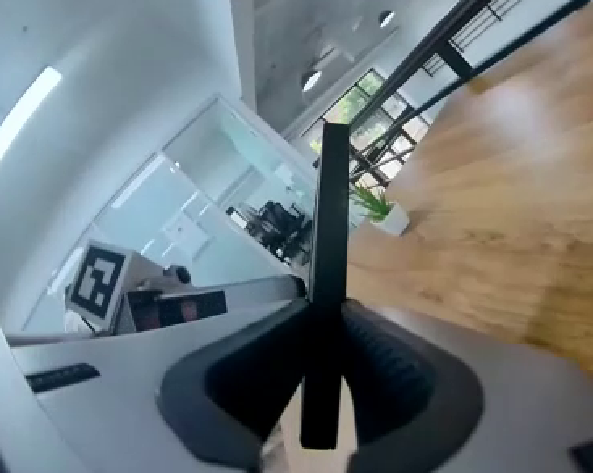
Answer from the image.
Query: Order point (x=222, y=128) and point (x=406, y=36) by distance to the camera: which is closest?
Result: Point (x=222, y=128).
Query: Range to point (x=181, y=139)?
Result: 2.52 m.
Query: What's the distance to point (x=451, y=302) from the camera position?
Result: 0.23 m.
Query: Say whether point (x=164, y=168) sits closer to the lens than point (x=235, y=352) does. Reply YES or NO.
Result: NO.
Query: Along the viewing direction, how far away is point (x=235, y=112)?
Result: 2.47 m.
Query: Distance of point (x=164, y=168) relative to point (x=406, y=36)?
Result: 6.61 m.
